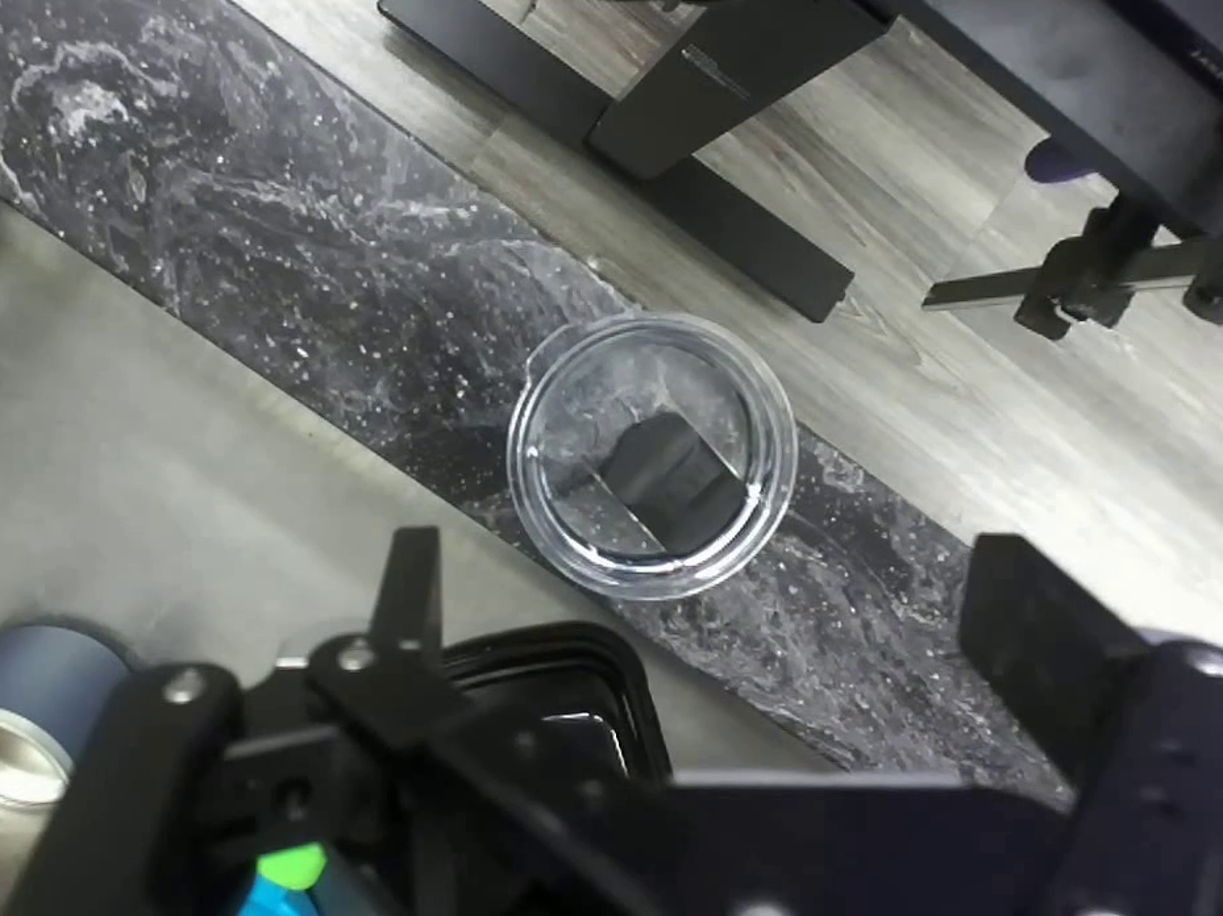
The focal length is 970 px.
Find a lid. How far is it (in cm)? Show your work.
Position in the image: (654, 433)
Opposite edges: (508, 456), (795, 456)
Size in pixels = 795 - 508 = 287 px
Actual size ≈ 8.7 cm
Distance = focal length · actual size / size in pixels = 970 · 8.7 / 287 = 29.4 cm
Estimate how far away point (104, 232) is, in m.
0.282
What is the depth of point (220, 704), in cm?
10.4
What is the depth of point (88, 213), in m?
0.281
